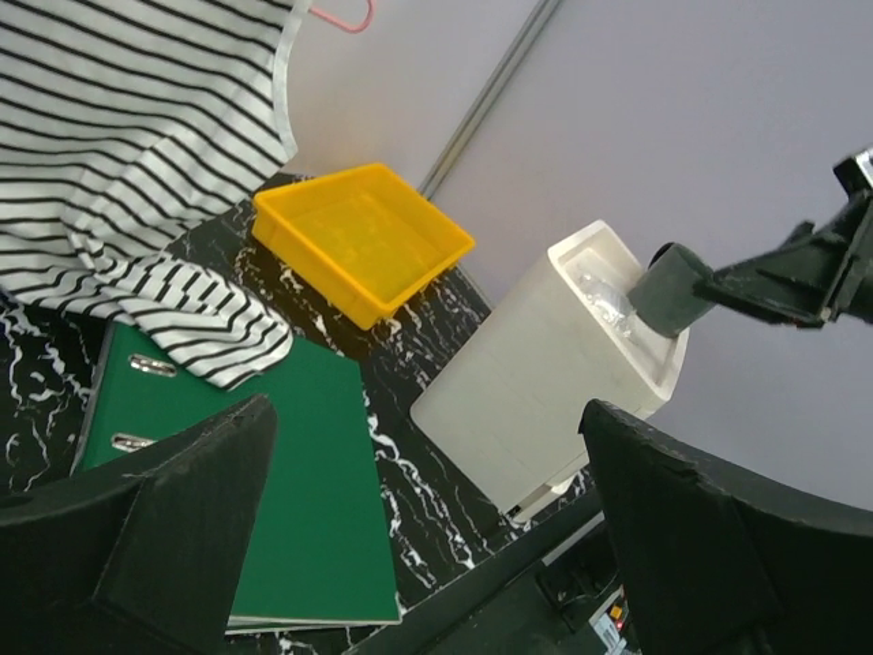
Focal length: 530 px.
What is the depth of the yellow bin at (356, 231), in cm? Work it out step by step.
True size: about 25.2 cm
Opposite edges: (300, 183), (422, 288)
Size in the image = sqrt((422 - 300)^2 + (288 - 183)^2) = 161 px
Depth = focal length * true size / size in the image = 530 * 25.2 / 161 = 83.0 cm
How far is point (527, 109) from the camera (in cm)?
102.3
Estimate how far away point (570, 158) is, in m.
0.981
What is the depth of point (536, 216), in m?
1.038
